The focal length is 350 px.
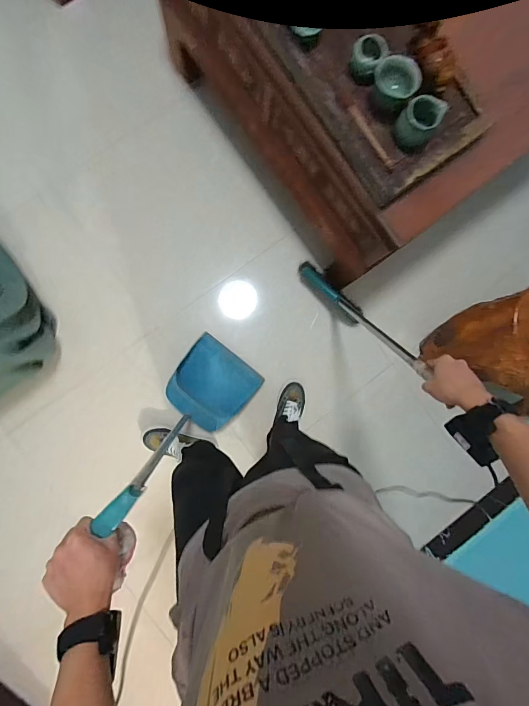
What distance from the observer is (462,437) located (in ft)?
1.55

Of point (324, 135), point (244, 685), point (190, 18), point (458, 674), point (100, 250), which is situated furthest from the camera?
point (100, 250)

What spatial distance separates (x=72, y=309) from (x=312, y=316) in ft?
2.68

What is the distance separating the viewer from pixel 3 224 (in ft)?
3.73

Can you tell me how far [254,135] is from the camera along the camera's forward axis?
1.02 meters

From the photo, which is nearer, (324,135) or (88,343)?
(324,135)

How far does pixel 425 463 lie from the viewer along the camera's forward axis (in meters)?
1.13

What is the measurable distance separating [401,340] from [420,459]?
1.649 feet

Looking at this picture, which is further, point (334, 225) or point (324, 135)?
point (334, 225)

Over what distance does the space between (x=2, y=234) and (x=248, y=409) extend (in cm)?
99.7

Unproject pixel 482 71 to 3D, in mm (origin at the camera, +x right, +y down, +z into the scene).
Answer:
(601, -773, 959)

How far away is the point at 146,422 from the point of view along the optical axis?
1151 millimetres

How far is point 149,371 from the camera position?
119.7 centimetres

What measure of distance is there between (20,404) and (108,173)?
0.81m

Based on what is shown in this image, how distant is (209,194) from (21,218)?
0.62 m

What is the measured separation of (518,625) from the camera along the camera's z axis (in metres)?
0.21

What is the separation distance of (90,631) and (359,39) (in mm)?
990

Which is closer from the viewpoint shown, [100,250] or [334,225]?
[334,225]

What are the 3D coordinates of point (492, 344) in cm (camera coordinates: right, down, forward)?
(66.7, -2.5, 101.9)

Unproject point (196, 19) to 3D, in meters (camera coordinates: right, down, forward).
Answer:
(-0.181, -0.889, 0.928)

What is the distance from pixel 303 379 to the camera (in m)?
1.25

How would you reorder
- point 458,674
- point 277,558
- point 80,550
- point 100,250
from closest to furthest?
1. point 458,674
2. point 277,558
3. point 80,550
4. point 100,250

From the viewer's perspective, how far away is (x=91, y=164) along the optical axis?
1.14 m
